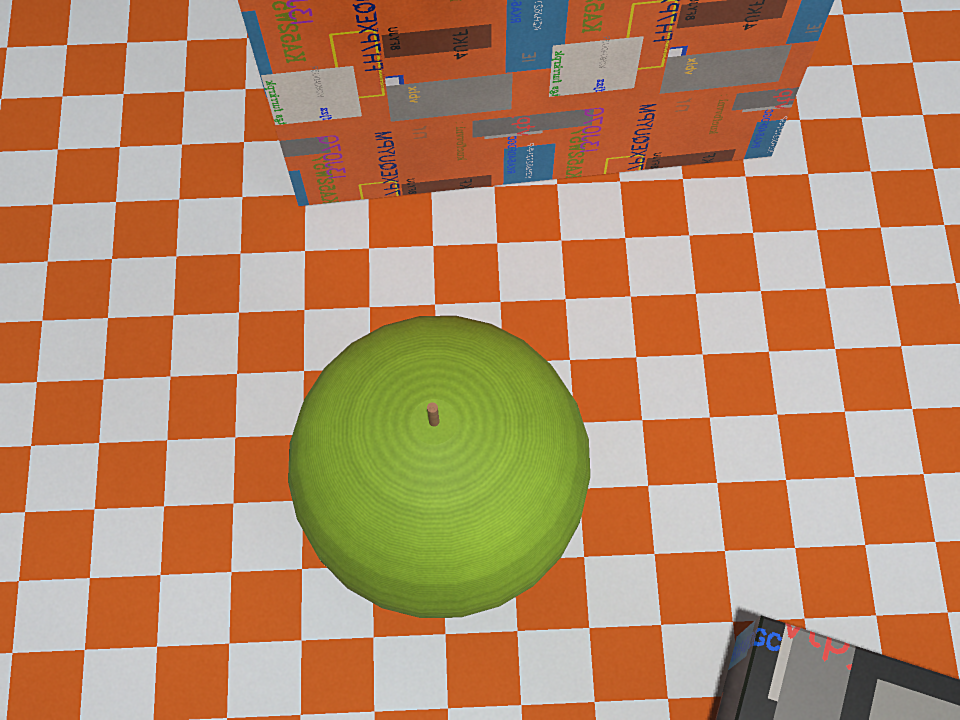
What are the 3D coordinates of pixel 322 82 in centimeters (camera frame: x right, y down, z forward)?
(-4.2, -7.5, 34.2)

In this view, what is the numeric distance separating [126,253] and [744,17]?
0.655 feet

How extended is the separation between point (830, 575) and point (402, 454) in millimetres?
138

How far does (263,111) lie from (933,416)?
0.758ft

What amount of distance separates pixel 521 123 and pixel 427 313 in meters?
0.064

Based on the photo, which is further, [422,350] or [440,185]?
[440,185]

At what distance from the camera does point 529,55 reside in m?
0.342

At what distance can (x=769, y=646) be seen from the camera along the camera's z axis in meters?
0.319

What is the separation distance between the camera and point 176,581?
362 millimetres

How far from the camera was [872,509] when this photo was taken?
0.368 metres

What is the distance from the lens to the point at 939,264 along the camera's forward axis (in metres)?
0.396

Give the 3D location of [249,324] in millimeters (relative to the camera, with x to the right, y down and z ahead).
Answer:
(-71, -11, 390)

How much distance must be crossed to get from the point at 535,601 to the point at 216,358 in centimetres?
12.1

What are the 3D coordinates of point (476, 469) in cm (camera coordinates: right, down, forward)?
(-0.1, 2.6, 29.9)

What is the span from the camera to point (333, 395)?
31.3cm

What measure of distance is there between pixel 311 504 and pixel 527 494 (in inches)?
2.11

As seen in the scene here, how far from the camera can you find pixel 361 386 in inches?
12.20

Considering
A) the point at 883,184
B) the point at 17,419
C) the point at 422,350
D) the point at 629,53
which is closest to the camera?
the point at 422,350

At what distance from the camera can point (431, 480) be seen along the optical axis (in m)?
0.298

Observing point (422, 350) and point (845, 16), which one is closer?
point (422, 350)

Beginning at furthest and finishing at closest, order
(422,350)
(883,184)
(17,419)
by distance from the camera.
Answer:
1. (883,184)
2. (17,419)
3. (422,350)

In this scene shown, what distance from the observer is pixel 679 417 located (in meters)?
0.378

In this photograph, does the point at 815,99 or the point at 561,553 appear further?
the point at 815,99
